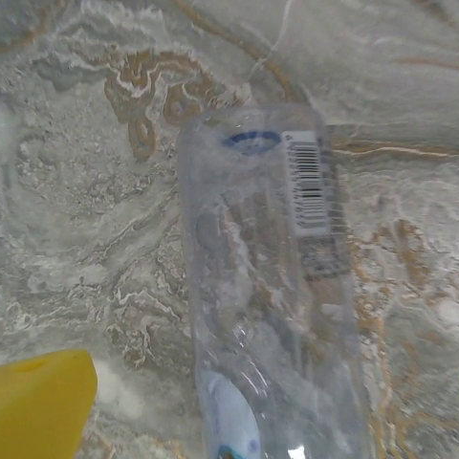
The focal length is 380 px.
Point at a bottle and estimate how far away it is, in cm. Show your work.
Position in the image: (277, 367)
Opposite edges: (189, 293), (350, 279)
Apparent span = √((350 - 189)² + (293 - 279)²) = 162 px
Physical span ≈ 6.8 cm
Distance from the camera = focal length × physical span / apparent span = 380 × 6.8 / 162 = 16.0 cm
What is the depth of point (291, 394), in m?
0.154
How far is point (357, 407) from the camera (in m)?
0.158
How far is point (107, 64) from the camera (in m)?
0.156
